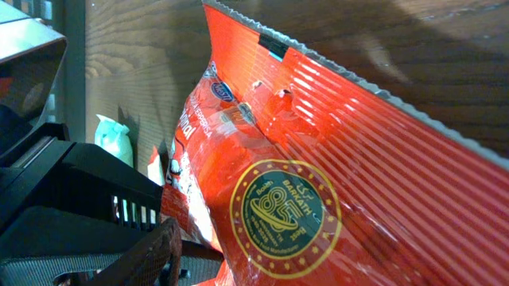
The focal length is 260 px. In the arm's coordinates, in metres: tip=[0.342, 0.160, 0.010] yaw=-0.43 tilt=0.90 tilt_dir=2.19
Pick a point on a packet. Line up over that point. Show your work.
Packet: at (334, 175)
Spot straight below the gripper: (296, 221)
Offset right in the image ≈ 0.028 m
Offset up in the image ≈ 0.025 m
Image right, in the arm's axes = (cos(yaw), sin(yaw)) = (cos(-0.43), sin(-0.43)) = (0.909, -0.417)
Image up, in the arm's axes = (-sin(yaw), cos(yaw)) = (0.417, 0.909)
Move = offset right × image right + offset up × image up = 0.028 × (0.909, -0.417) + 0.025 × (0.417, 0.909) = (0.036, 0.011) m
Target = tip + move = (0.342, 0.160) + (0.036, 0.011) = (0.378, 0.171) m
Distance to move = √(0.036² + 0.011²) = 0.038 m
Lined up already (within 0.02 m)? 0.038 ≥ 0.02, so no
